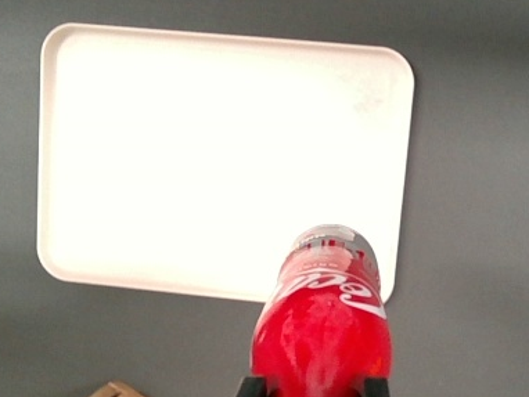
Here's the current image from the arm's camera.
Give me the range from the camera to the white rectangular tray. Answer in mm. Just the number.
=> 554
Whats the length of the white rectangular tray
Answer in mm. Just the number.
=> 383
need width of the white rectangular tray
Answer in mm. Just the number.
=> 270
